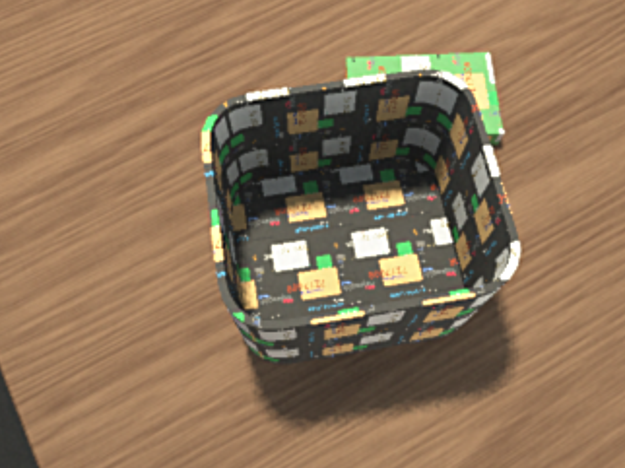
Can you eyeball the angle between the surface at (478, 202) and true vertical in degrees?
0°

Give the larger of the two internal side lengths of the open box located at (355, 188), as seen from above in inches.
6.2 inches

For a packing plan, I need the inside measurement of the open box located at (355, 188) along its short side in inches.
5.3 inches

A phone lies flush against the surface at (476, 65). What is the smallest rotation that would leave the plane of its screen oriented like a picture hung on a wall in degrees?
90°

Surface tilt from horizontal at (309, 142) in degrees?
90°

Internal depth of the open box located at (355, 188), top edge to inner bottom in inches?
4.6 inches

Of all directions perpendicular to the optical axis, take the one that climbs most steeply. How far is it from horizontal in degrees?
19°

